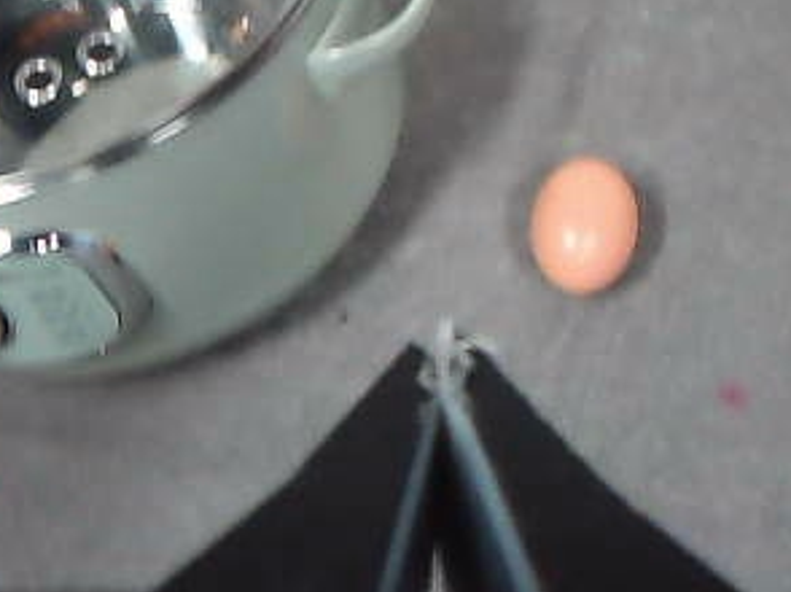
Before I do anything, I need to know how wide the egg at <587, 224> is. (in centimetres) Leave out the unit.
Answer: 4.4
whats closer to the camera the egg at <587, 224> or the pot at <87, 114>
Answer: egg
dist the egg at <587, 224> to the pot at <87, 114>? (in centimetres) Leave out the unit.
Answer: 24.0
